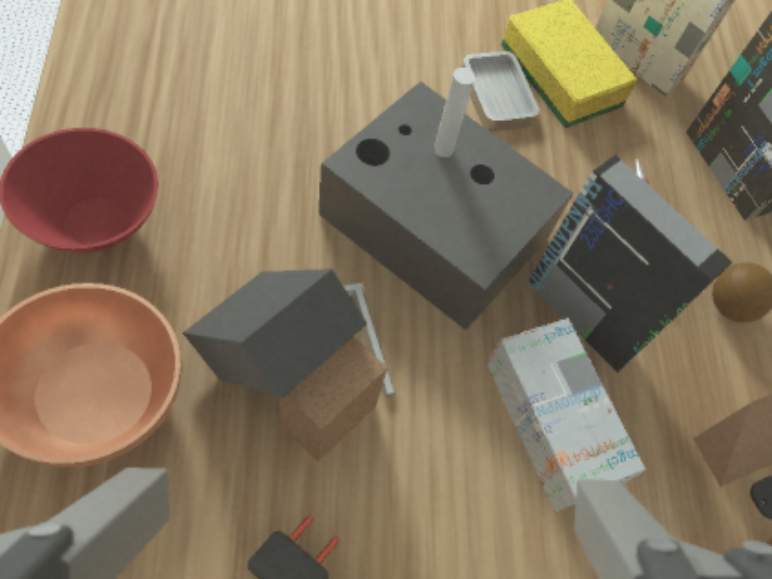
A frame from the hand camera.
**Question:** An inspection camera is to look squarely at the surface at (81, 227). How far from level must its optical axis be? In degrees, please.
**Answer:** 90 deg

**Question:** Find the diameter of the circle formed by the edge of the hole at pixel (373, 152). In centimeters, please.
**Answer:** 2.2 cm

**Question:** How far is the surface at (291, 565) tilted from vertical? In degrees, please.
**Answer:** 90 deg

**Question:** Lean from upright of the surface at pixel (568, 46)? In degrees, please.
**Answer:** 90 deg

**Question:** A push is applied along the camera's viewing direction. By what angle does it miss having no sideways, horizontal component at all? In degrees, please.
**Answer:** 30 deg

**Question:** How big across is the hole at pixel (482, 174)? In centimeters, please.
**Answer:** 1.7 cm

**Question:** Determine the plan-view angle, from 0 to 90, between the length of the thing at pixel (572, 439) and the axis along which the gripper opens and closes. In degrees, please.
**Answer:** 67 deg

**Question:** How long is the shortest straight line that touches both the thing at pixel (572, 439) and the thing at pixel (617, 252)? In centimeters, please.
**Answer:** 2.1 cm

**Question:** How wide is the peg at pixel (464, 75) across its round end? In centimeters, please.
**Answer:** 1.3 cm

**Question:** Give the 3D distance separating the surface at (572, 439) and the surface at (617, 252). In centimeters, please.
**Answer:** 11.2 cm

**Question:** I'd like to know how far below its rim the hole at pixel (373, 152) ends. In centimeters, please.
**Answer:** 2.2 cm

